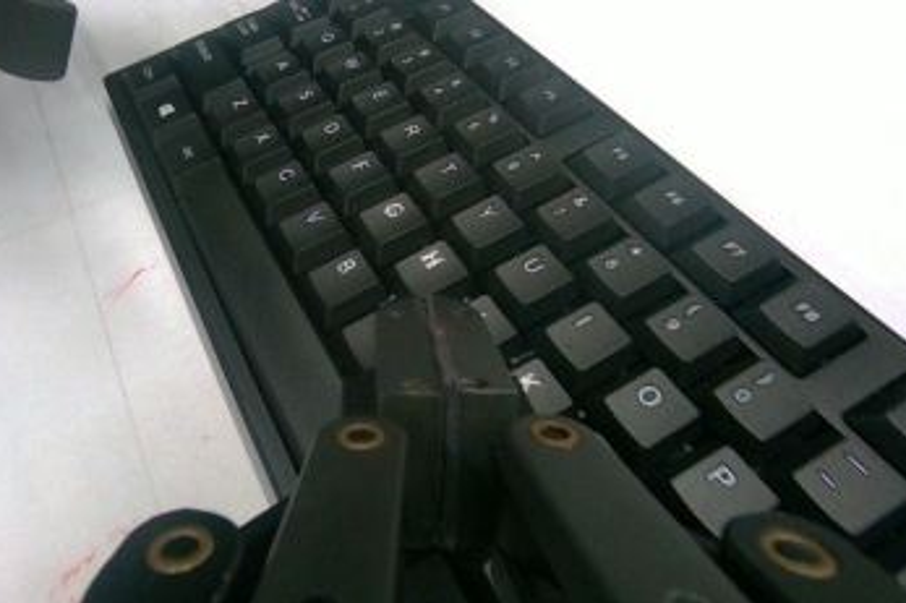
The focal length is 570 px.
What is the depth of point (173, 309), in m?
0.162
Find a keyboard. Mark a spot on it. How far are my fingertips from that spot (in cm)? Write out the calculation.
Where the fingertips would meet: pixel (417, 345), depth ≈ 11.2 cm
Keyboard: pixel (382, 163), depth ≈ 16.2 cm
Forward = object depth - fingertip depth = 16.2 - 11.2 = 5.0 cm
Right of the fingertips ≈ -0.6 cm
Down from the fingertips ≈ -4.9 cm
Distance = √(forward² + right² + down²) = √(5.0² + (-0.6)² + (-4.9)²) = 7.0 cm
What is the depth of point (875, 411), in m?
0.107
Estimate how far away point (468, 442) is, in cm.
7.5
